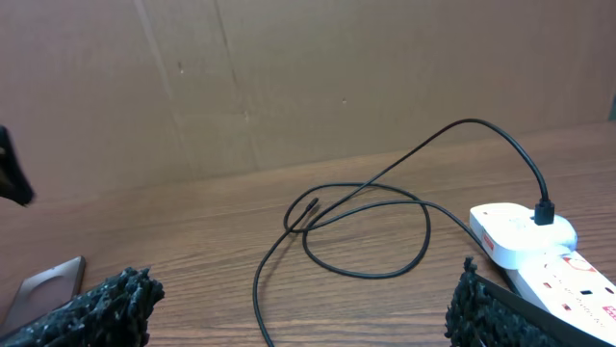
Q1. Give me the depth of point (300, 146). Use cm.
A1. 63.5 centimetres

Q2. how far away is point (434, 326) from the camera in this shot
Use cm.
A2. 27.0 centimetres

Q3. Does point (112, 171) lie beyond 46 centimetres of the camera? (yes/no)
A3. Yes

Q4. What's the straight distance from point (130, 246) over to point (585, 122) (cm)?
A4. 82.1 centimetres

